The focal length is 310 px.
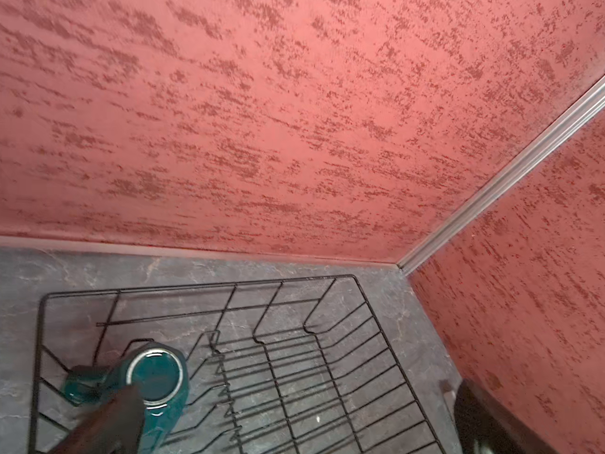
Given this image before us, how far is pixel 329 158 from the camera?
528 millimetres

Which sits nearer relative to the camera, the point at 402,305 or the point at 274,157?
the point at 274,157

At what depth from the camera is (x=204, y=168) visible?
458mm

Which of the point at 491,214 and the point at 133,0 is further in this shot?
the point at 491,214

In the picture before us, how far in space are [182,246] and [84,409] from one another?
27.2 centimetres

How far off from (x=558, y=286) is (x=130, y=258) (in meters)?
0.851

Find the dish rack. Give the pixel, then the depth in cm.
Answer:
(280, 406), 48.1 cm

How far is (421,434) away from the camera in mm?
597

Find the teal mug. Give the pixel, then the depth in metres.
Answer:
[157, 376], 0.285 metres

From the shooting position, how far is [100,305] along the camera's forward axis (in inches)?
16.87

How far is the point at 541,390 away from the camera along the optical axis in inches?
27.66

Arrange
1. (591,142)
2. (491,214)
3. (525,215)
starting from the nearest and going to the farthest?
(591,142) < (525,215) < (491,214)

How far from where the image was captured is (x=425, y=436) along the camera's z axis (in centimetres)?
60.2

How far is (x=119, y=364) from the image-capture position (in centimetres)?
28.4

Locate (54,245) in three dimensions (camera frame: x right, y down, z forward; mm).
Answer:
(-351, 24, 442)

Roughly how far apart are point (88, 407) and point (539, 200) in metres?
0.909

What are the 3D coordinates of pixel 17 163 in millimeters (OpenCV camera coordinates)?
(-336, -70, 364)

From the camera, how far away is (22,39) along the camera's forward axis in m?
0.281

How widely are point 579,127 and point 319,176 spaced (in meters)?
0.593
